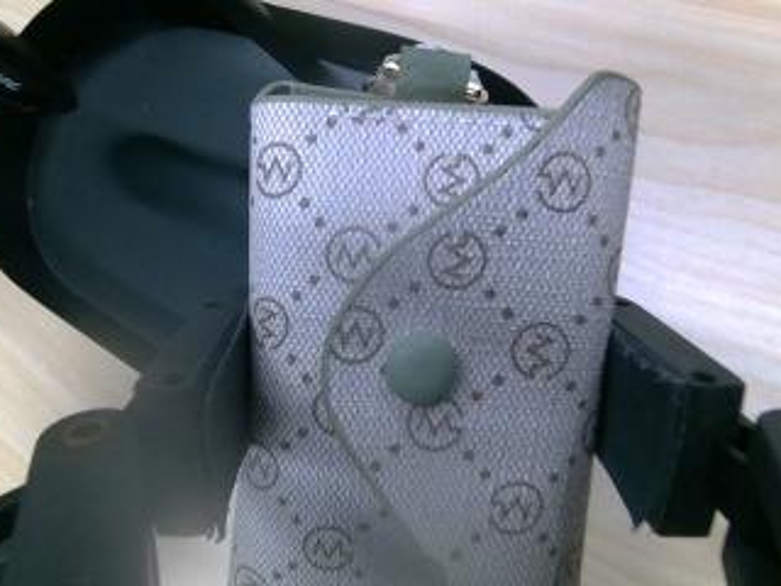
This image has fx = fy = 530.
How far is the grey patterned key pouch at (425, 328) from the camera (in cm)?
8.1
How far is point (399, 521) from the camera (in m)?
0.08
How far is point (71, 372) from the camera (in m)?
0.26
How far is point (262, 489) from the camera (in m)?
0.09
